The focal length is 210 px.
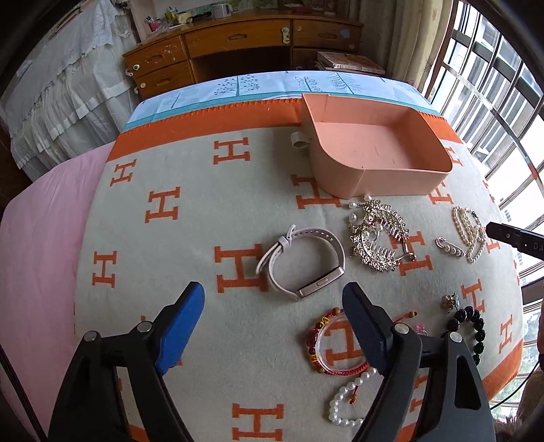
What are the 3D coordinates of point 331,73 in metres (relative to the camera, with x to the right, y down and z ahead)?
(0.130, -0.334, 0.340)

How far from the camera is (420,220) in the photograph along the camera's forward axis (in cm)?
19.3

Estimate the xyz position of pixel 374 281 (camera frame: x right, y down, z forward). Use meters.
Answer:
(0.095, 0.047, 0.172)

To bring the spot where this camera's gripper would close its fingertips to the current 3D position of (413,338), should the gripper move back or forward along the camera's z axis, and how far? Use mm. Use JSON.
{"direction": "back", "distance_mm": 70}

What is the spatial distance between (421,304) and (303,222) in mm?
148

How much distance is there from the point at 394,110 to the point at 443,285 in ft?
0.79

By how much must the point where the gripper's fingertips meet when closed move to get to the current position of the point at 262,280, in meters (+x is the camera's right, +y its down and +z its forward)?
(-0.007, 0.009, 0.049)

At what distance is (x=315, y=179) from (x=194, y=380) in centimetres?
23.7

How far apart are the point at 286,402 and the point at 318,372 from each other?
0.130 feet

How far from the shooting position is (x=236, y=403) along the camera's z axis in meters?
0.13

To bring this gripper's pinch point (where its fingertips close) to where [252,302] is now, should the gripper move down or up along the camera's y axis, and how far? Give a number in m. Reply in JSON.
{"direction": "down", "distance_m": 0.028}

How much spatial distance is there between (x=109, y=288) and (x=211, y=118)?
0.27 m

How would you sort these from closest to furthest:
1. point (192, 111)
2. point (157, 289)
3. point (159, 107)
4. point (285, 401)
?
point (285, 401) < point (157, 289) < point (192, 111) < point (159, 107)

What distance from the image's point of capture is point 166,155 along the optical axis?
0.25 metres

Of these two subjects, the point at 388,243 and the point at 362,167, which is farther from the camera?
the point at 362,167

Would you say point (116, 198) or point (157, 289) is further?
point (116, 198)

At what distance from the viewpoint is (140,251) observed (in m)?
0.20

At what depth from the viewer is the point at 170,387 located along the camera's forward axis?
5.46 inches

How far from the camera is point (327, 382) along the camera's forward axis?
5.45 inches

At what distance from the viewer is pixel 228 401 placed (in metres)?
0.14

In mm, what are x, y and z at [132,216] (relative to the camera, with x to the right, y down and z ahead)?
(-170, -17, 216)

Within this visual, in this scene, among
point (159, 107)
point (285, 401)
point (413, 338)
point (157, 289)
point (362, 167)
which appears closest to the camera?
point (413, 338)

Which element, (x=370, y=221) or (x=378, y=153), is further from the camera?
(x=378, y=153)

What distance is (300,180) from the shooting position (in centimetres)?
22.0

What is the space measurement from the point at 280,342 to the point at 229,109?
319 millimetres

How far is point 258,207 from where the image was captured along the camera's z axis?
0.686ft

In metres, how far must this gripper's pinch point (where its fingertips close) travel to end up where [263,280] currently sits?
0.05
